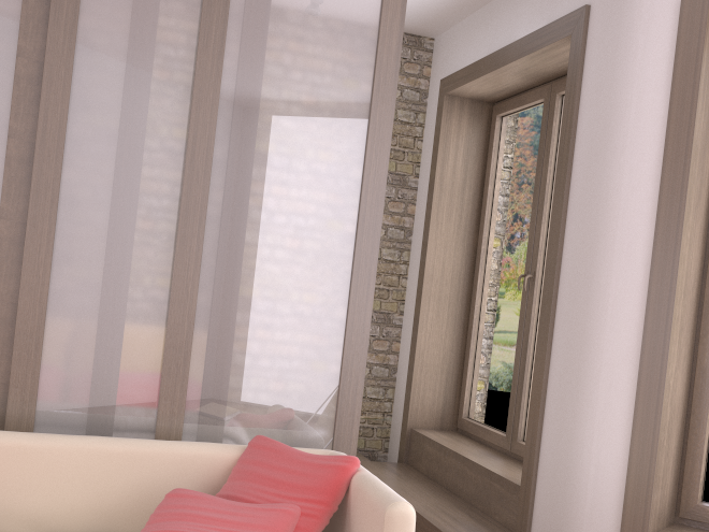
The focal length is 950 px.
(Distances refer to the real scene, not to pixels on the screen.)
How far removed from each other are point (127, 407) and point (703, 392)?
2494mm

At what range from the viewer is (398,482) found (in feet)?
18.9

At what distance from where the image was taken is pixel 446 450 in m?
5.77

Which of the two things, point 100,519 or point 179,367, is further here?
point 179,367

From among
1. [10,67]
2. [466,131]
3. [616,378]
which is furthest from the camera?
[466,131]

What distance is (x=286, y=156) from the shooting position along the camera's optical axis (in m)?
3.78

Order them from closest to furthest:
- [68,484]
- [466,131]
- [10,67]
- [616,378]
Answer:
[68,484] → [10,67] → [616,378] → [466,131]

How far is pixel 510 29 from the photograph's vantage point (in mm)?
5580

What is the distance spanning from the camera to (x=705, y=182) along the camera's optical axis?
4.16 metres

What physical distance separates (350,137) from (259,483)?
142 centimetres

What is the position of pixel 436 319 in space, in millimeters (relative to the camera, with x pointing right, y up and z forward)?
(562, -367, 6481)

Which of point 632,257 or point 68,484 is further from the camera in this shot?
point 632,257

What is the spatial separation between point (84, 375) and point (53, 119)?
0.96m

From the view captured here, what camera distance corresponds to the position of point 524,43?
5.29m

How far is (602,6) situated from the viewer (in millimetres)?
4530

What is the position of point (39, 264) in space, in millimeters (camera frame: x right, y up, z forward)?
(-1161, 2, 3580)

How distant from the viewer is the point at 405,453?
643 cm

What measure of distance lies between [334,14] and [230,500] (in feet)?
6.29

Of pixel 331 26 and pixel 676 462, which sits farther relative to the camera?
pixel 676 462

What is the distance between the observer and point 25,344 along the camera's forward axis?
357cm

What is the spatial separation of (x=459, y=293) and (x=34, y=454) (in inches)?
147

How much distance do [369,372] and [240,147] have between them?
336 centimetres

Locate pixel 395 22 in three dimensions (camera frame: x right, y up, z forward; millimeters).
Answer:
(169, 982, 3882)
